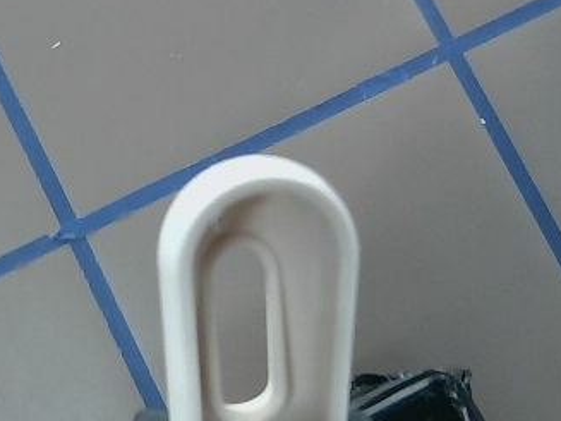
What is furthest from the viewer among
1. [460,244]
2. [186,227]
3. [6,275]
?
[460,244]

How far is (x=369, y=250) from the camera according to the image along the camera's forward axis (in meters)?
0.446

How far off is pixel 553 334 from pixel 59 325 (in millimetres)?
267

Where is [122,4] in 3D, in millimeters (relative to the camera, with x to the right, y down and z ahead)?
(-89, -116, 452)

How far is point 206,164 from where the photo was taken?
0.443 m

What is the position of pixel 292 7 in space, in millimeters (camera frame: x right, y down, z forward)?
(6, -115, 465)

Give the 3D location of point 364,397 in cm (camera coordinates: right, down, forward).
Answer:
(3.6, 8.0, 34.6)

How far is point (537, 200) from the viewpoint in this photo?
0.463 m

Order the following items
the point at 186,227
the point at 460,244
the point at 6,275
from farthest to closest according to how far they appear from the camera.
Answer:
the point at 460,244
the point at 6,275
the point at 186,227

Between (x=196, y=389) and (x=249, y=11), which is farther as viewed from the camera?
(x=249, y=11)

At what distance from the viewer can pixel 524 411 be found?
440mm

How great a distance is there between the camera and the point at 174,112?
0.445 metres

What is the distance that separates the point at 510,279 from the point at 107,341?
22.2cm

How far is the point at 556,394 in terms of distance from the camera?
44.4cm

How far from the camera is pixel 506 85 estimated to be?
473 mm

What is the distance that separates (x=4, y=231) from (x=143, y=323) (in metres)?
0.091

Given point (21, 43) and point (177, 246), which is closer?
point (177, 246)

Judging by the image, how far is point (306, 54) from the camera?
461 mm

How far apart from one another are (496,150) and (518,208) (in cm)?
3.5

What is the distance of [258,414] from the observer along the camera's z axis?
0.479 feet

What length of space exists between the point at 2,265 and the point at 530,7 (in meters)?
0.332

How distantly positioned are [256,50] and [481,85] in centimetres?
12.8
